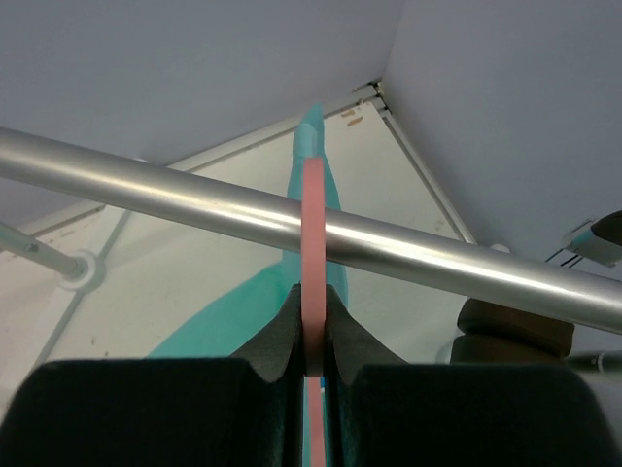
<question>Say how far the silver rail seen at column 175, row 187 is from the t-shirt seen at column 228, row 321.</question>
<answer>43.7 centimetres</answer>
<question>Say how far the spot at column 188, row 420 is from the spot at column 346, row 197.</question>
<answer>59.2 centimetres</answer>
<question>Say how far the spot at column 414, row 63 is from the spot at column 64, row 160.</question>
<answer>58.8 centimetres</answer>
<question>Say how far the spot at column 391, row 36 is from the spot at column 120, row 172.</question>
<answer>60.1 centimetres</answer>
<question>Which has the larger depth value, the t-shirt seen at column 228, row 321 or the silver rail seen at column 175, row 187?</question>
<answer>the t-shirt</answer>
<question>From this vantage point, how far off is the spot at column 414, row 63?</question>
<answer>60.8 centimetres</answer>
